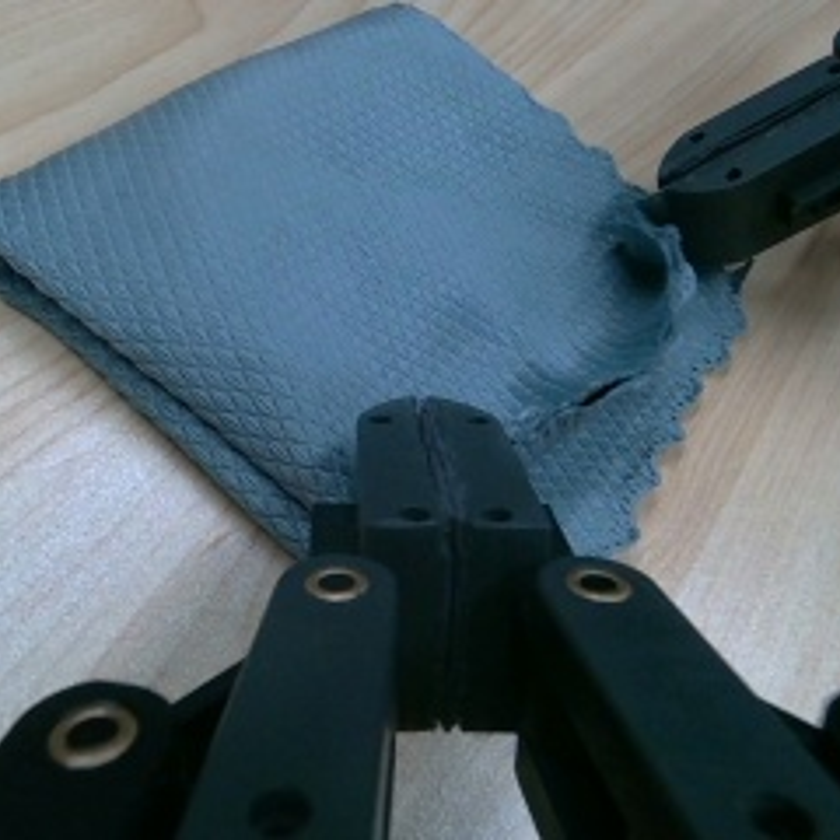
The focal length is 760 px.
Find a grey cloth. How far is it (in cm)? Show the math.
Pixel: (344, 236)
Opposite edges: (162, 101), (631, 512)
Apparent size = √((631 - 162)² + (512 - 101)²) = 624 px
Actual size ≈ 10.9 cm
Distance = focal length × actual size / apparent size = 760 × 10.9 / 624 = 13.3 cm
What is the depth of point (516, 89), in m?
0.18
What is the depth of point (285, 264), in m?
0.12
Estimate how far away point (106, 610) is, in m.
0.11
